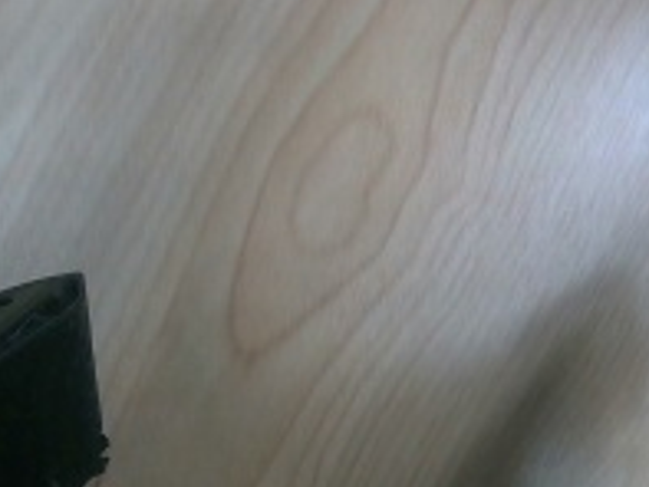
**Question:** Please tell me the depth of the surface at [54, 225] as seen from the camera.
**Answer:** About 11.6 centimeters.

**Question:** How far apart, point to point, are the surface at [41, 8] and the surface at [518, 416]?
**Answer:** About 10.2 centimeters.

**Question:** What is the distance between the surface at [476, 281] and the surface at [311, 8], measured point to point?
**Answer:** About 5.2 centimeters.

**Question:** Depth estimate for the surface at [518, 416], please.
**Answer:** About 11.6 centimeters.

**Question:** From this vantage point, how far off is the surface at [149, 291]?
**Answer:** About 11.6 centimeters.

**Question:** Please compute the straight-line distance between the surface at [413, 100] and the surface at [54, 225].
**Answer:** About 6.1 centimeters.

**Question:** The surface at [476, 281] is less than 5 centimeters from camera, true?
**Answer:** No.

